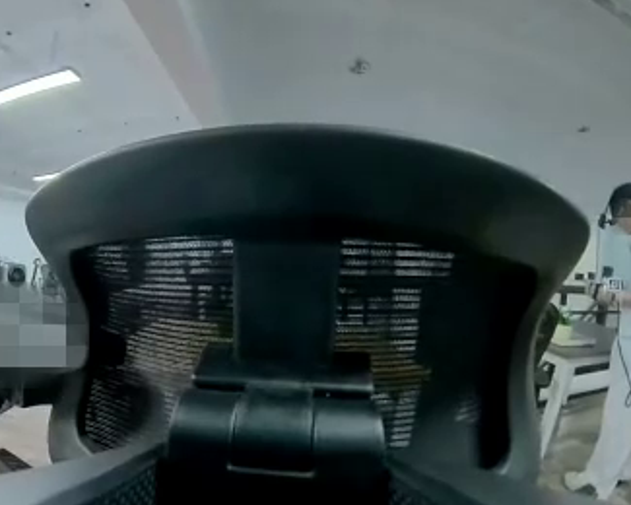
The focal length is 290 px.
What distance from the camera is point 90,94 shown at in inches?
123.34

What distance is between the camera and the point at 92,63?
101.23 inches

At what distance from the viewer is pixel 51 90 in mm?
2765

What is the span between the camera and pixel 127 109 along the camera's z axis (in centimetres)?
378.5

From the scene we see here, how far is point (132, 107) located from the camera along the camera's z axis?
3.750 meters

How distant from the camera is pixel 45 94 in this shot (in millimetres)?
2787
